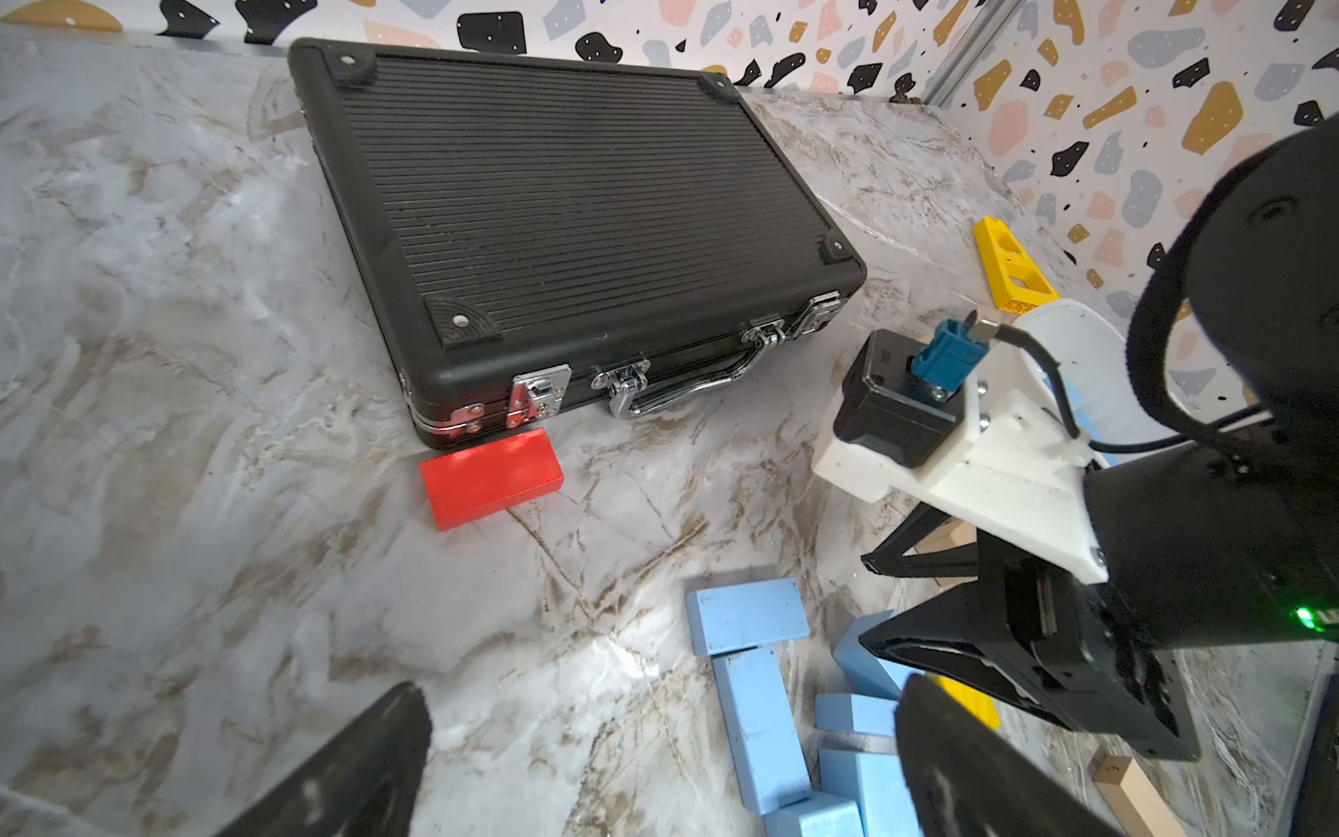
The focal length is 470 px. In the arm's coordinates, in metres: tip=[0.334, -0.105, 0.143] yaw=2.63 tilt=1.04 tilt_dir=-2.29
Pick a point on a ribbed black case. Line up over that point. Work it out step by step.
Ribbed black case: at (583, 219)
Spot straight below the gripper: (561, 720)
Error right in the picture ≈ -0.022 m (measured parallel to the ground, though from here the point appears right of the landing spot)
Error up in the picture ≈ 0.215 m
Picture right, in the arm's axes = (cos(yaw), sin(yaw)) = (cos(2.63), sin(2.63)) = (-0.872, 0.490)
Picture up, in the arm's axes = (-sin(yaw), cos(yaw)) = (-0.490, -0.872)
Move = error right · picture right + error up · picture up = -0.022 · (-0.872, 0.490) + 0.215 · (-0.490, -0.872) = (-0.086, -0.198) m
New position = tip + move = (0.334, -0.105) + (-0.086, -0.198) = (0.248, -0.303) m
Length of the move = √((-0.086)² + (-0.198)²) = 0.216 m
Already lined up (within 0.02 m)? 0.216 ≥ 0.02, so no
